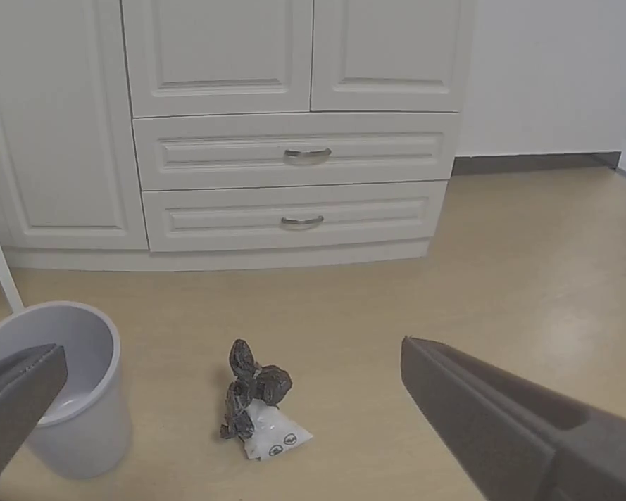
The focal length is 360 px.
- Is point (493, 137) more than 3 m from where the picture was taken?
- no
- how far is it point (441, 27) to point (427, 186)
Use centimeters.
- Around 40.6 cm, point to point.
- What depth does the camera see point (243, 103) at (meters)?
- Estimated at 0.729 m.
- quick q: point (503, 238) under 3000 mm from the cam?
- yes
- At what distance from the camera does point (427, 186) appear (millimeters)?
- I'd estimate 976 mm.
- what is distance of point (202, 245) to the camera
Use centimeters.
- Approximately 92.4 cm.
